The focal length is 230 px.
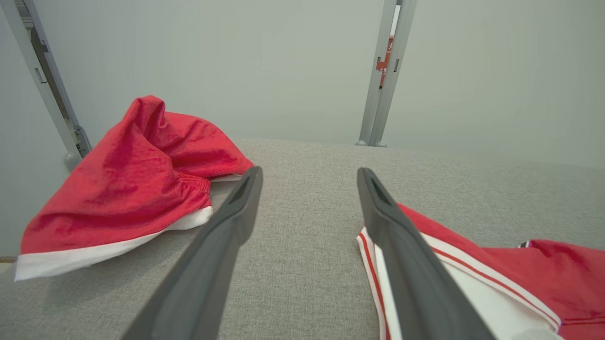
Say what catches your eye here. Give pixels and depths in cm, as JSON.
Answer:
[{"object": "pale wall", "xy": [260, 61], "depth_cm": 66.2}, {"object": "grey metal post", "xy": [384, 75], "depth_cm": 67.2}, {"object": "crumpled garment", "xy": [128, 189], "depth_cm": 19.4}, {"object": "folded garment", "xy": [520, 269], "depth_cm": 20.5}]

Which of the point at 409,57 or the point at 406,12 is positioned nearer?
the point at 406,12

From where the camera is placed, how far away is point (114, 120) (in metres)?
0.766

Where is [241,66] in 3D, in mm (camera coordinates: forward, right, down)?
(670, -177, -280)

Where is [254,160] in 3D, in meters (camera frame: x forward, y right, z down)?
(0.375, -0.078, -0.004)

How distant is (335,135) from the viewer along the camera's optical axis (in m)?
0.771

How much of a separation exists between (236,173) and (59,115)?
2.038 feet

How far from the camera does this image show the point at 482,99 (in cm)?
68.7

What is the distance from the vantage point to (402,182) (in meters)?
0.334

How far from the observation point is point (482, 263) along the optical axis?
0.206 metres

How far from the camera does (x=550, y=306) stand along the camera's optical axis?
175 millimetres

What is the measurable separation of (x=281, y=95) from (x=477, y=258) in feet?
2.046

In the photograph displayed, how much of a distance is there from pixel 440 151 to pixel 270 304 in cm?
78.8

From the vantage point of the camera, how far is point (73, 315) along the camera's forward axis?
172 millimetres

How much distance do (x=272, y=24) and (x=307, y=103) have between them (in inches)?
9.24

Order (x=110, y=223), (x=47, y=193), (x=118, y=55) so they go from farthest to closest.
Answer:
(x=118, y=55)
(x=47, y=193)
(x=110, y=223)

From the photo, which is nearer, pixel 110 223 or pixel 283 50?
pixel 110 223

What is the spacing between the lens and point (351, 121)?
74.5 centimetres
